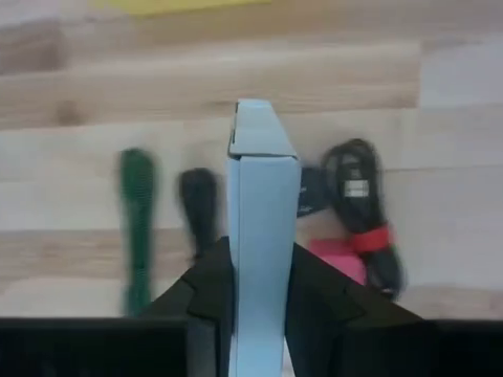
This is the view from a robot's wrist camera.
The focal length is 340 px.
How far are the pincers' tips from the slim white box at x=258, y=221 (millimetres)? Roughly is fine. Digits only.
34
